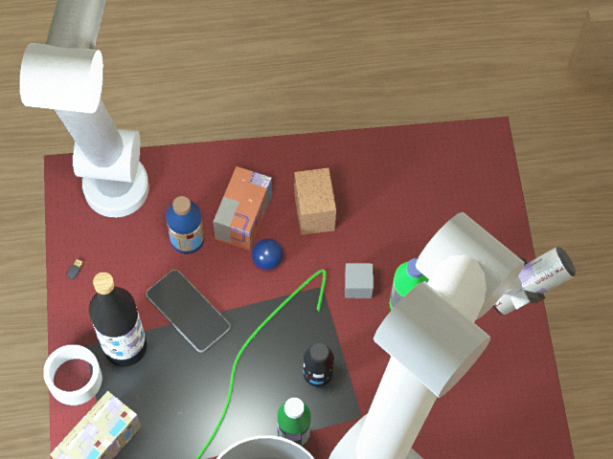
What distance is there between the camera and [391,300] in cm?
225.8

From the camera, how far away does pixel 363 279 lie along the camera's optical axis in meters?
2.25

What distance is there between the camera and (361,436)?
6.279 ft

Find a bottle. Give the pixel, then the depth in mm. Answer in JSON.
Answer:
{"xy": [117, 322], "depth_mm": 2052}

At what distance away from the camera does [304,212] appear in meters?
2.26

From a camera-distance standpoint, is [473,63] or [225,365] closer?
[225,365]

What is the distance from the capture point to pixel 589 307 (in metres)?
3.12

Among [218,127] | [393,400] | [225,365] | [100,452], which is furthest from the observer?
[218,127]

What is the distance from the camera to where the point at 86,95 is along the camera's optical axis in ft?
5.94

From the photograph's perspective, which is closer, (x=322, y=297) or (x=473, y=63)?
(x=322, y=297)

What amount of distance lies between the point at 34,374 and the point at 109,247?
0.82 meters

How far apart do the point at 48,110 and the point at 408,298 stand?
193.8cm

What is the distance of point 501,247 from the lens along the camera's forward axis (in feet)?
5.71

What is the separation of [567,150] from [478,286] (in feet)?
5.56

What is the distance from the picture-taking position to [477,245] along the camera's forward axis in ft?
5.65

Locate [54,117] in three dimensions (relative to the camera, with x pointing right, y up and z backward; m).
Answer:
(-0.653, 0.291, -3.315)

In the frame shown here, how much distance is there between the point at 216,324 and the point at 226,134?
1.12 meters

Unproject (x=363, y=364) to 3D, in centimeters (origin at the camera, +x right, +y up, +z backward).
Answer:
(10.0, -23.7, -223.9)
